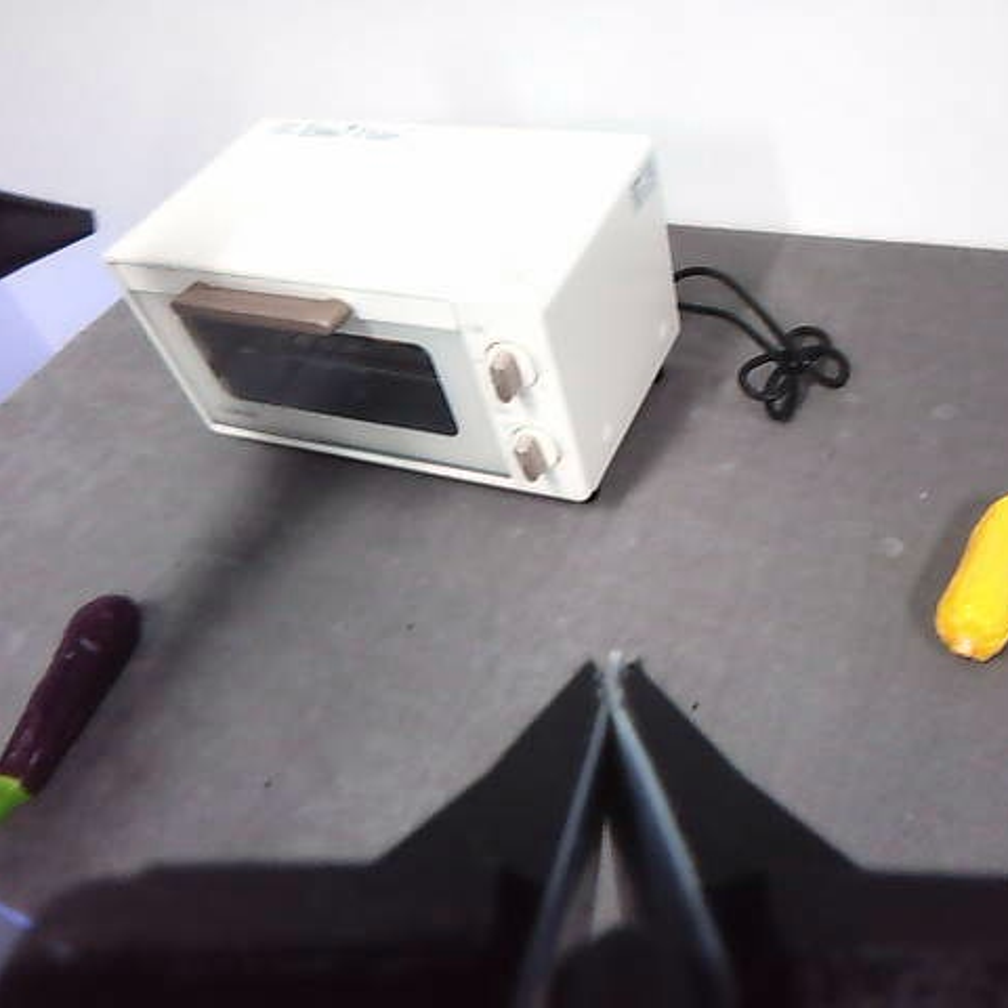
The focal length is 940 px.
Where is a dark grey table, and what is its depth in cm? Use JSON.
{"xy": [769, 591], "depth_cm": 65.5}
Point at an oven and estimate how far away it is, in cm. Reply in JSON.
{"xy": [402, 295], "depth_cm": 60.3}
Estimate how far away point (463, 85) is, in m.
0.94
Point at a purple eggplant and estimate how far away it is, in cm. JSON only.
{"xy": [66, 685], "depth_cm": 64.5}
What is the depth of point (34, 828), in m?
0.61
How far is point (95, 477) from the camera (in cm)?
84.1
